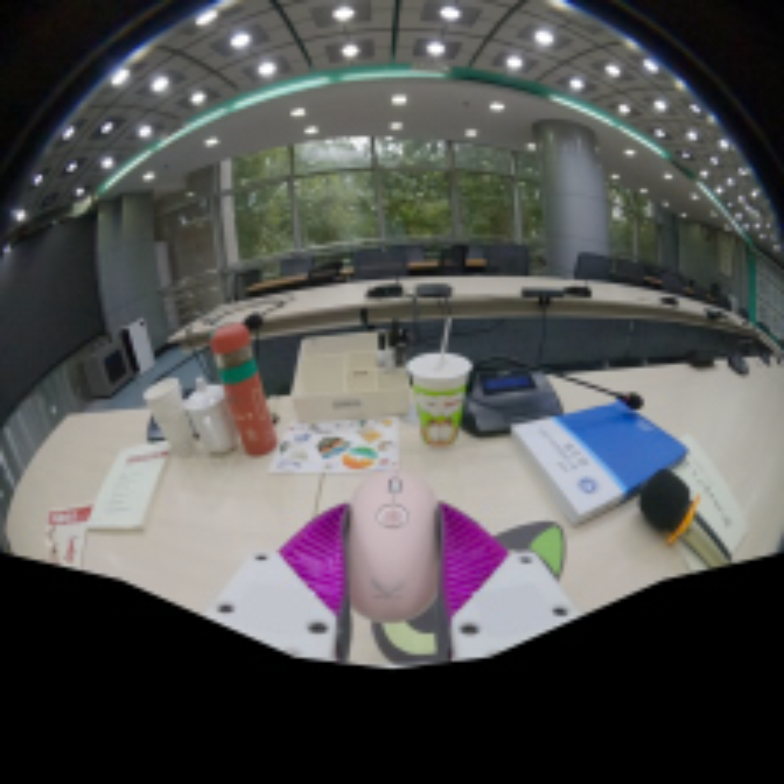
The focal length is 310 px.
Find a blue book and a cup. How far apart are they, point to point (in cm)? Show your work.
Blue book: pixel (593, 460), depth ≈ 36.9 cm
Cup: pixel (439, 379), depth ≈ 41.0 cm
Offset across the image ≈ 25.8 cm
Depth offset = 41.0 - 36.9 = 4.1 cm
Total distance = √(offset across the image² + depth offset²) = √(25.8² + 4.1²) = 26.1 cm
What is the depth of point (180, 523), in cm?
34.0
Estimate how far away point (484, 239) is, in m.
4.887
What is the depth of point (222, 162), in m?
3.426
